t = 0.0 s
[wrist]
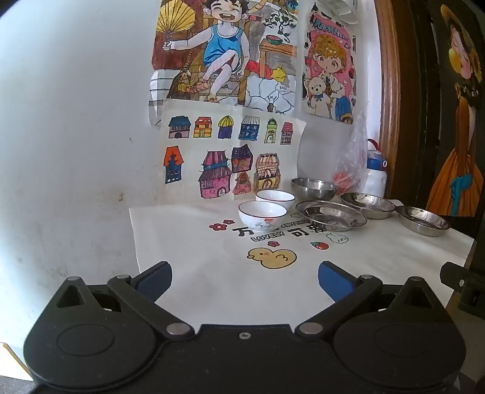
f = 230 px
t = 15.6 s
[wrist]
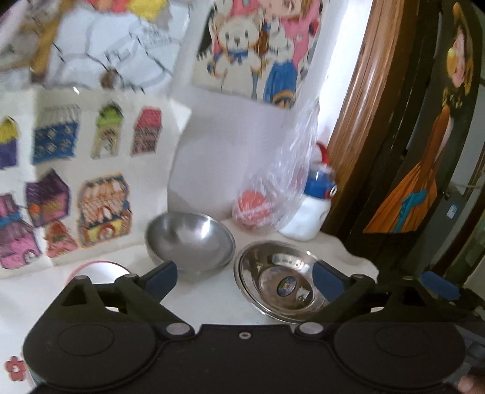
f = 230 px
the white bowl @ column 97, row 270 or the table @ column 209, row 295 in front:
the white bowl
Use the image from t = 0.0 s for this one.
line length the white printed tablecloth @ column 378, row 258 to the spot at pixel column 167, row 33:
0.596 m
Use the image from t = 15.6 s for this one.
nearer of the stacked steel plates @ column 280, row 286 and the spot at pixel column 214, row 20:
the spot at pixel column 214, row 20
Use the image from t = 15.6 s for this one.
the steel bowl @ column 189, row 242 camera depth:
0.330 m
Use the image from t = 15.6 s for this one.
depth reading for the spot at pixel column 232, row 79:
0.295 m
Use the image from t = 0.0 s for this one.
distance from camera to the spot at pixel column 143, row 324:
0.057 m
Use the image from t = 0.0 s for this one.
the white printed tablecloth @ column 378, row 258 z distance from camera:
0.328 m
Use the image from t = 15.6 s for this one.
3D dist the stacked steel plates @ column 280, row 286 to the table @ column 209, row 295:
0.109 m
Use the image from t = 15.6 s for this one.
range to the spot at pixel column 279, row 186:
0.375 m
